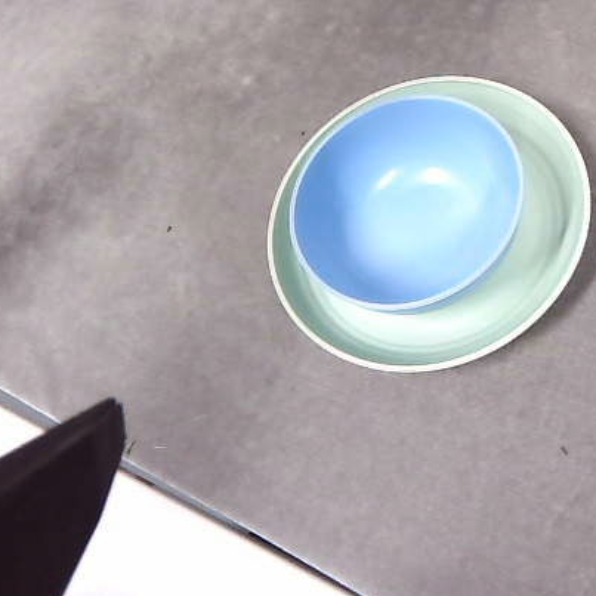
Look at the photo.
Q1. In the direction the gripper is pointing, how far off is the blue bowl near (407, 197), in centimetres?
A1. 32.4 cm.

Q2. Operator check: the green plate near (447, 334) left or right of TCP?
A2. Right.

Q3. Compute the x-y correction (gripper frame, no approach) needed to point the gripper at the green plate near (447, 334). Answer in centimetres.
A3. Right by 4.7 cm and down by 11.4 cm.

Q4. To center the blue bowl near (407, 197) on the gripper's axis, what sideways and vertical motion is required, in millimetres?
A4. Right by 26 mm and down by 51 mm.

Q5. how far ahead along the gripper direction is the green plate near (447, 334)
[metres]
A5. 0.249 m.

